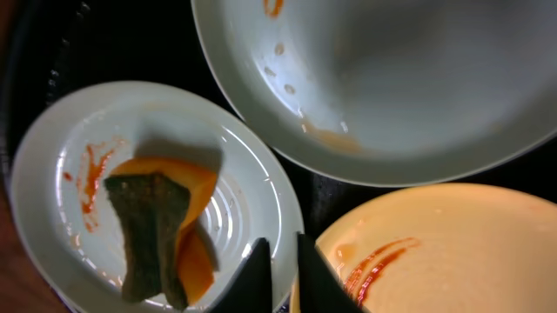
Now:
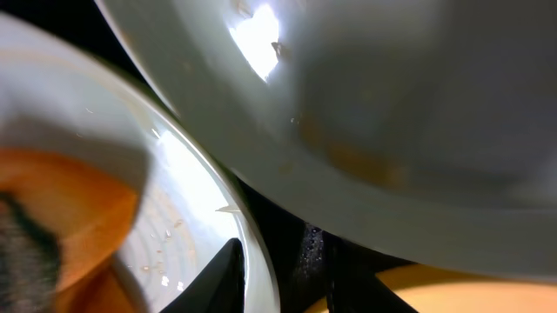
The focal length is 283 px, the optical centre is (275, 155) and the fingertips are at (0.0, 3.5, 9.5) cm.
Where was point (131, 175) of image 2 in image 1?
[213, 164]
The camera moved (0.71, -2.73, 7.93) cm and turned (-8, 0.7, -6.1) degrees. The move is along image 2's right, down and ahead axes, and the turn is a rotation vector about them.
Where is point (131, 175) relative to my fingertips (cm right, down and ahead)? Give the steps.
Same point in image 1: (213, 164)
Lens distortion: small
Without the rotation = (213, 164) rotated by (8, -0.7, 6.1) degrees = (210, 117)
Parallax in x = 210 - 131 = 79 px
Pixels from centre = 210 - 275 = -65 px
Depth = (focal length × move right - pixels from centre × move ahead) / parallax = (283 × 0.71 - (-65) × 7.93) / 79 = (200.93 - (-515.45)) / 79 = 716.38 / 79 = 9.1 cm
Right of the camera = (x - centre x) × depth / focal length = (131 - 275) × 9.1 / 283 = -4.6 cm
Down from the camera = (y - centre y) × depth / focal length = (175 - 155) × 9.1 / 283 = 0.6 cm
Offset = (right, down, depth) - fingertips = (-4.6, 0.6, 9.1) - (0.0, 3.5, 9.5) = (-4.6, -2.9, -0.4) cm
If I closed now, would that point be between the fingertips? no
